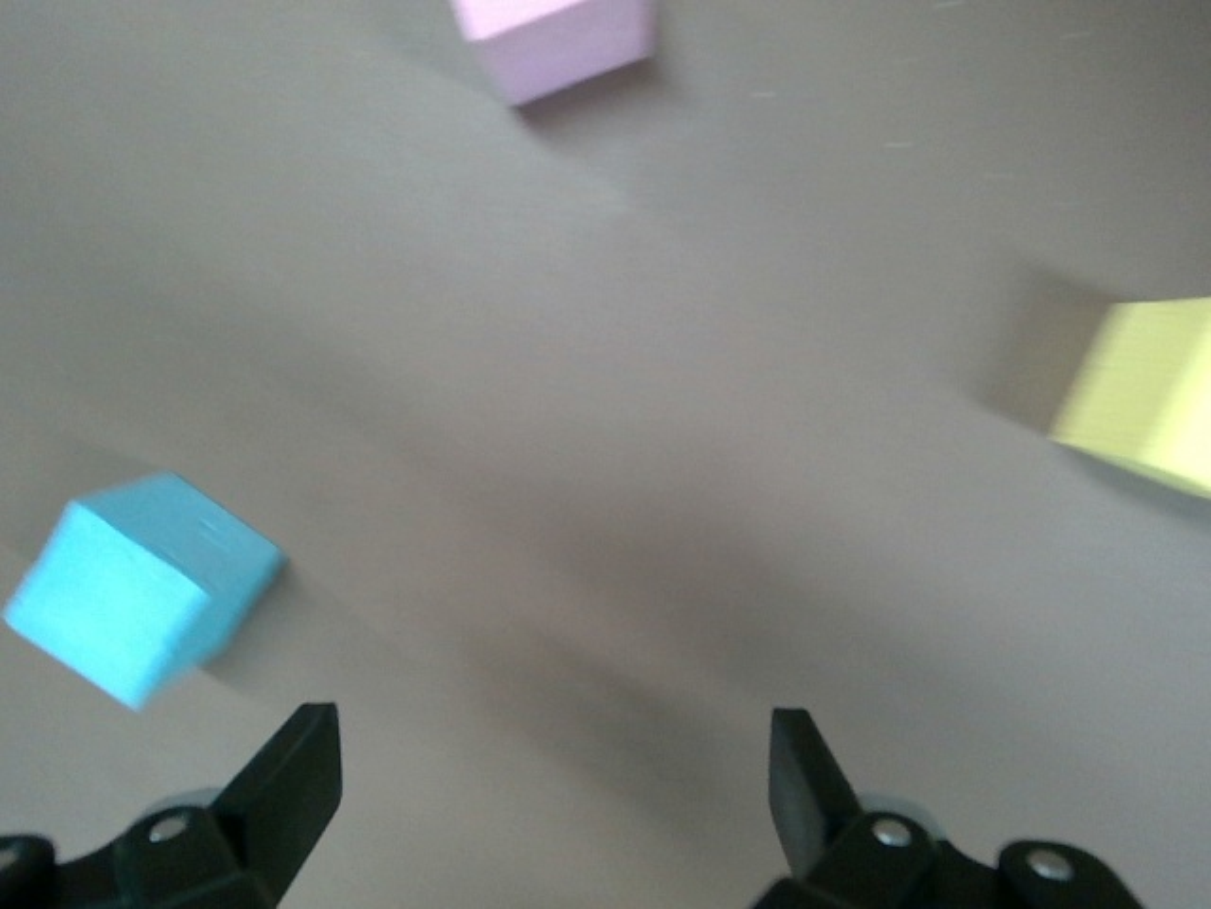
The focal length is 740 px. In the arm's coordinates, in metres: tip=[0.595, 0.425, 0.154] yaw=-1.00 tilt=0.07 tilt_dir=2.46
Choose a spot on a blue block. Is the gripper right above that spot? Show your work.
Blue block: at (148, 572)
Spot straight below the gripper: (604, 543)
Gap right in the image ≈ -0.170 m
Gap up in the image ≈ 0.002 m
Image right, in the arm's axes = (cos(yaw), sin(yaw)) = (cos(-1.00), sin(-1.00)) = (0.540, -0.841)
Image up, in the arm's axes = (-sin(yaw), cos(yaw)) = (0.841, 0.540)
Move = gap right · image right + gap up · image up = -0.170 · (0.540, -0.841) + 0.002 · (0.841, 0.540) = (-0.090, 0.144) m
Goal = tip + move = (0.595, 0.425) + (-0.090, 0.144) = (0.505, 0.569) m
Length of the move = √((-0.090)² + 0.144²) = 0.170 m
Lined up (within 0.02 m)? 0.170 ≥ 0.02, so no
